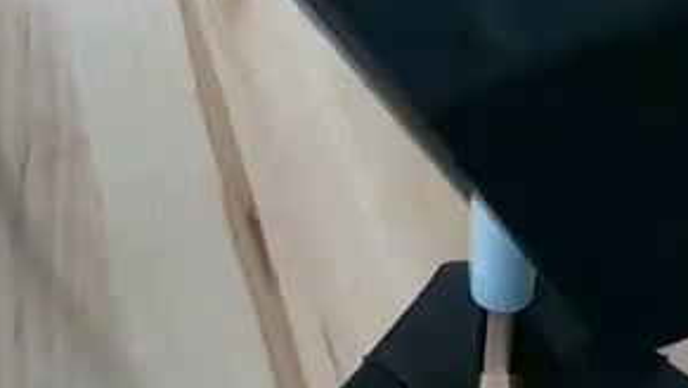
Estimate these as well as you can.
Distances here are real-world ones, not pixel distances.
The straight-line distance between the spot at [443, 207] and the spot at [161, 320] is 4.3 inches.
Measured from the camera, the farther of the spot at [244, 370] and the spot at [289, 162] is the spot at [289, 162].
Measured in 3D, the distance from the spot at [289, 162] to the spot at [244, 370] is 2.8 inches.
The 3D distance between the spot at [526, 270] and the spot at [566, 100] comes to 1.2 inches.
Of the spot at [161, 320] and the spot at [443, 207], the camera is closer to the spot at [161, 320].
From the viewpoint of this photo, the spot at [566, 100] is 2.4 inches away.
